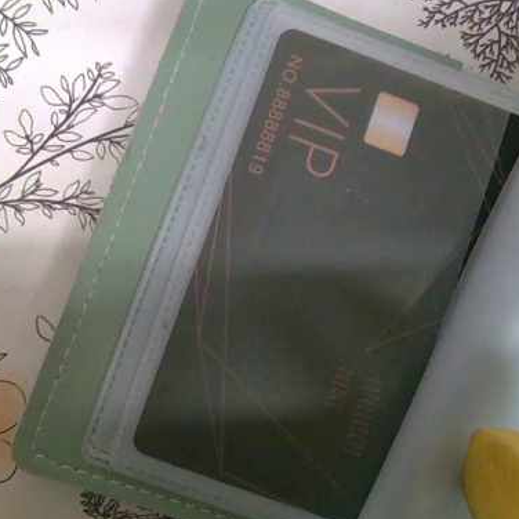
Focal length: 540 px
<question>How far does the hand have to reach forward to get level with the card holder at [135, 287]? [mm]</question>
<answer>18</answer>
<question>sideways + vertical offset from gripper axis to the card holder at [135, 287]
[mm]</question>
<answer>15 left, 24 up</answer>
